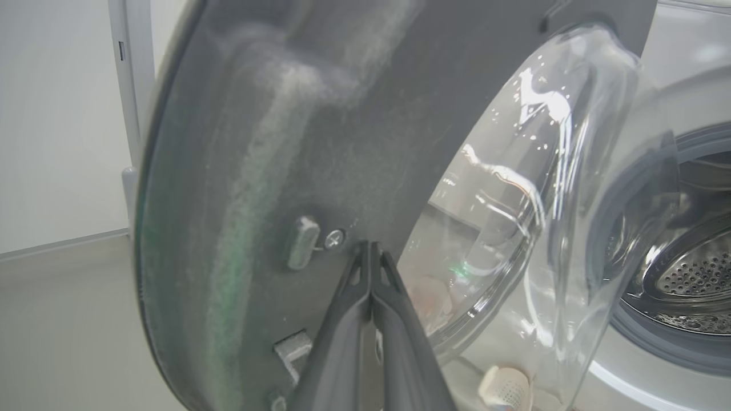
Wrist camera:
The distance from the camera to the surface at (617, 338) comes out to forty-two centimetres.
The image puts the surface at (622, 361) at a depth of forty-two centimetres.
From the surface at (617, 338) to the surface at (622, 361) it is four centimetres.
